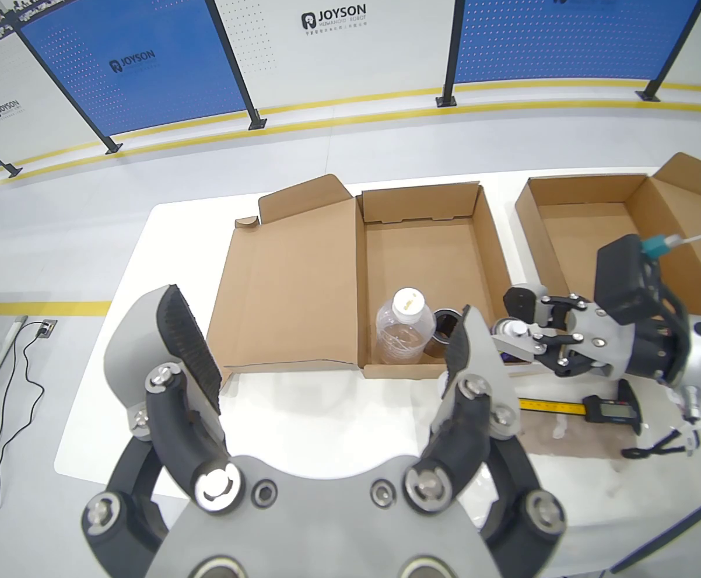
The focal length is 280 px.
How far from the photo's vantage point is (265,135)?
2.191m

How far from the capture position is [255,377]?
44.1cm

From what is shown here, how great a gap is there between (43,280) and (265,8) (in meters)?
2.284

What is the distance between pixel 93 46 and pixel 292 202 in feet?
8.563

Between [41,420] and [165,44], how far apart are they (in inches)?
96.38

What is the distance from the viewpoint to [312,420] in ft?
1.315

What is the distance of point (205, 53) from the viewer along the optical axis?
1.850 meters

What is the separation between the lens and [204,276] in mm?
545

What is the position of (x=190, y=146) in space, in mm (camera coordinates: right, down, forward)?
(-1333, -1191, 2236)

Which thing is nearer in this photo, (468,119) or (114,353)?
(114,353)

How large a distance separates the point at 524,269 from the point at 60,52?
10.466 feet

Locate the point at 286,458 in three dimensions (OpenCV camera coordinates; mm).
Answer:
(-91, 241, 380)

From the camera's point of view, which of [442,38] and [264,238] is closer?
[264,238]

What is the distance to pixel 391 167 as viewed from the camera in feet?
6.001

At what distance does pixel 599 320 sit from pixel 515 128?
2125mm

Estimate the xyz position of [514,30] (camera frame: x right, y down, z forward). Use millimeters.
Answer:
(1037, -1623, 1718)

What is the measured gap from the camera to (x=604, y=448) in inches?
13.65

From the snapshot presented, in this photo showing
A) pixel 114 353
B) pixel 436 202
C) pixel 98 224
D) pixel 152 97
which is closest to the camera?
pixel 114 353

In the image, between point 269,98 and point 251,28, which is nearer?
point 251,28

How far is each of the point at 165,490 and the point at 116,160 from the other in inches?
116.49

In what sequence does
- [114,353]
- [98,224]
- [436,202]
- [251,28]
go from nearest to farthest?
[114,353] → [436,202] → [251,28] → [98,224]

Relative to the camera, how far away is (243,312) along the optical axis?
1.564 ft

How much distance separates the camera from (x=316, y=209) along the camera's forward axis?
1.744 ft
